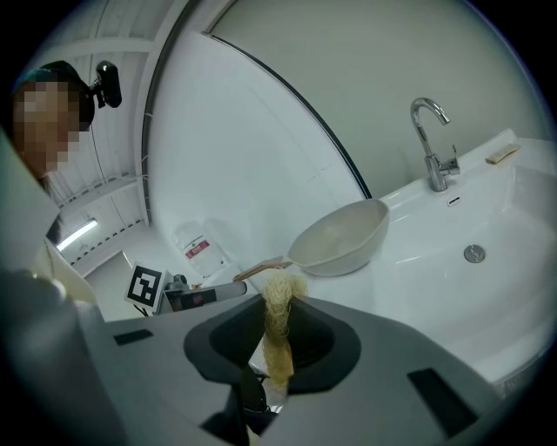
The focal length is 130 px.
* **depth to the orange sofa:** not in frame
